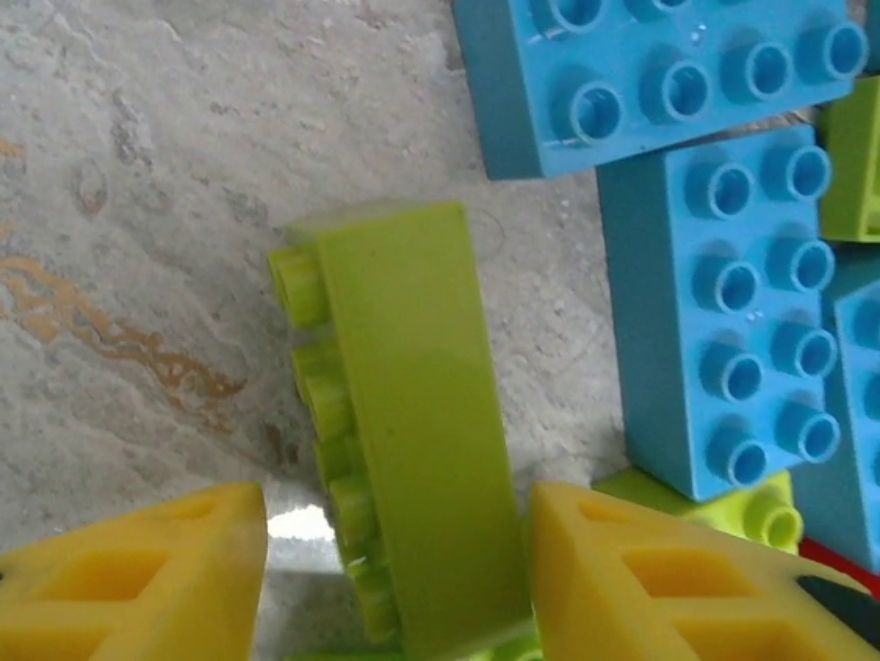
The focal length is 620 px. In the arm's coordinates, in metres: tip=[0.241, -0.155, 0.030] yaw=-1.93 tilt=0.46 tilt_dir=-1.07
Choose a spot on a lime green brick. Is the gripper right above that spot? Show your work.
Lime green brick: pixel (401, 425)
Spot straight below the gripper: (395, 517)
Error right in the image ≈ -0.003 m
Error up in the image ≈ 0.019 m
Image right, in the arm's axes = (cos(yaw), sin(yaw)) = (cos(-1.93), sin(-1.93)) = (-0.352, -0.936)
Image up, in the arm's axes = (-sin(yaw), cos(yaw)) = (0.936, -0.352)
Move = error right × image right + error up × image up = -0.003 × (-0.352, -0.936) + 0.019 × (0.936, -0.352) = (0.019, -0.004) m
New position = tip + move = (0.241, -0.155) + (0.019, -0.004) = (0.260, -0.159) m
Length of the move = √(0.019² + (-0.004)²) = 0.019 m
Lined up (within 0.02 m)? 0.019 < 0.02, so yes
